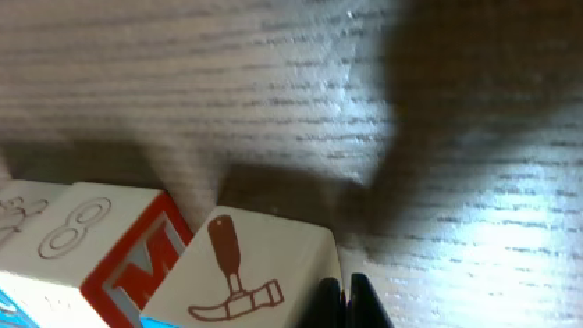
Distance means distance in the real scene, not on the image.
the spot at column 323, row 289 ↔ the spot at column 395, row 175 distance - 1.0 inches.
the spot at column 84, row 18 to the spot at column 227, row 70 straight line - 1.2 inches.
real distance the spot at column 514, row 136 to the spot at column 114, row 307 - 3.4 inches.
